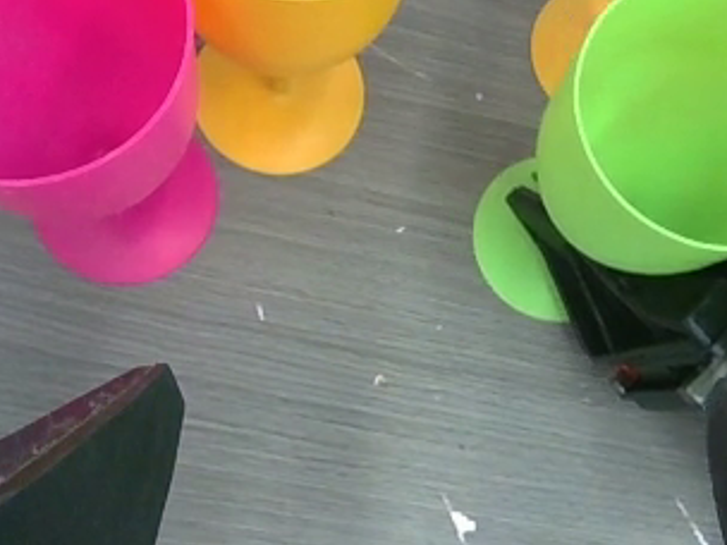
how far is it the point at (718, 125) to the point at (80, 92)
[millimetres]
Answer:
About 215 mm.
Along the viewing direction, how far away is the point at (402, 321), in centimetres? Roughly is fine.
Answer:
About 40 cm.
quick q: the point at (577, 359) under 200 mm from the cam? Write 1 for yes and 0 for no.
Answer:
0
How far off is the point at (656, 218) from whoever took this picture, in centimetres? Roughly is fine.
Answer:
About 34 cm.
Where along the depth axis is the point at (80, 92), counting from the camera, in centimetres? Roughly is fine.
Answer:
About 33 cm.
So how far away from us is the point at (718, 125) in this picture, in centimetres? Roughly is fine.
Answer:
About 30 cm.
